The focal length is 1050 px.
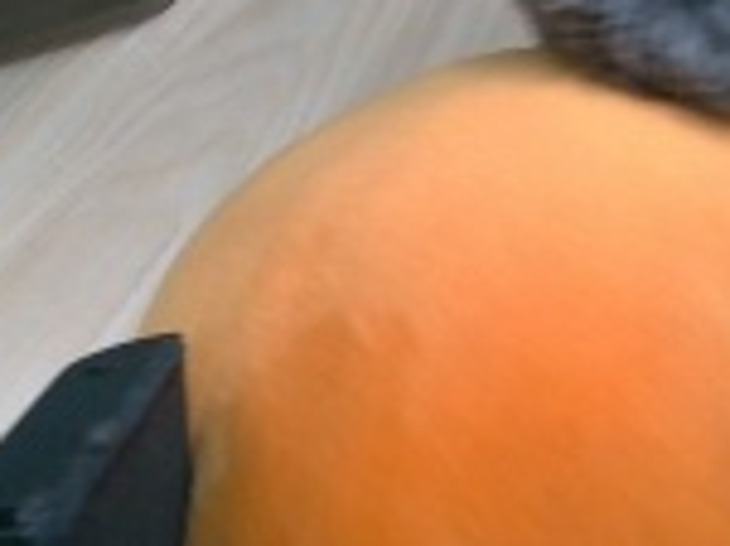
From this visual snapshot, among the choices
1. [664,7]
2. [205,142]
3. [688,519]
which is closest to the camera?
[688,519]

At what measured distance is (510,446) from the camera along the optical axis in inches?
3.39

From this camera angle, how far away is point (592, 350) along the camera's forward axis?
0.091 metres

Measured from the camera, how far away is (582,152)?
0.114 meters

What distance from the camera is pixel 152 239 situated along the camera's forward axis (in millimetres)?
241

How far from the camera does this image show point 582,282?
0.107m

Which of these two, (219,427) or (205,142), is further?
(205,142)

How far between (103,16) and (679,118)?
0.208 m

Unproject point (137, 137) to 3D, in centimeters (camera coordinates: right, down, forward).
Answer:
(-5.6, -3.3, 26.4)

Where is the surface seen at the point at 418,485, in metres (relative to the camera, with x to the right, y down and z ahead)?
(0.005, 0.018, 0.086)

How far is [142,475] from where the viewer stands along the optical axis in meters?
0.083

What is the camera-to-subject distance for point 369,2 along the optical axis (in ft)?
0.977

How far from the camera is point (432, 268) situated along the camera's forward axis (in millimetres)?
111

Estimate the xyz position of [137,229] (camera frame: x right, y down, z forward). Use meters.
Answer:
(-0.051, -0.010, 0.243)

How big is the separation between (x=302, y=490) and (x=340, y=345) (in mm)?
13

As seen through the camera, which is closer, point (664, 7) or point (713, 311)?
point (713, 311)

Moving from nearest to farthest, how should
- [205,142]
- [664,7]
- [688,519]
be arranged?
[688,519]
[664,7]
[205,142]

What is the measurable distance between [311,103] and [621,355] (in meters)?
0.192

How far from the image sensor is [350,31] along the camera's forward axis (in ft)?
0.948

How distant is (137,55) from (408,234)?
0.197 meters

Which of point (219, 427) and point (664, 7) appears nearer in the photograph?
point (219, 427)

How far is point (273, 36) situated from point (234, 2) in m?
0.020

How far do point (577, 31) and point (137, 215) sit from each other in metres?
0.149
